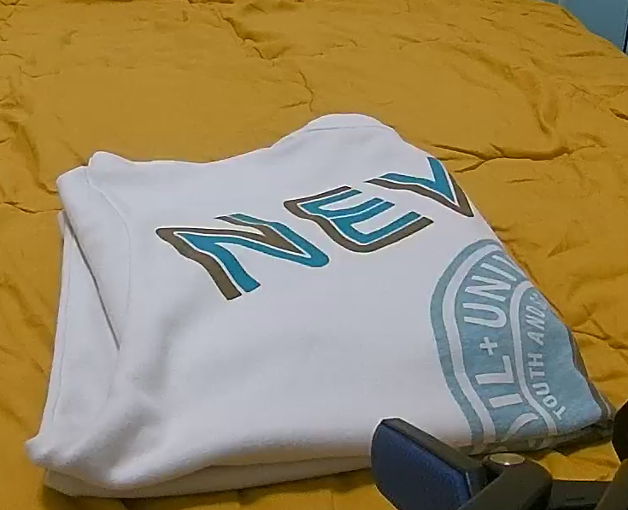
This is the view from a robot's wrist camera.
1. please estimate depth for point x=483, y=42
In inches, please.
Approx. 33.8 in
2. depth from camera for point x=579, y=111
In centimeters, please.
Approx. 64.1 cm
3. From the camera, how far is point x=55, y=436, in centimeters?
Approx. 20.6 cm
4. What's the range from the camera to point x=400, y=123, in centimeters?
Approx. 58.3 cm
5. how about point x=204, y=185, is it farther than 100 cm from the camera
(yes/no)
No
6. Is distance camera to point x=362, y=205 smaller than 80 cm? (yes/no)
Yes
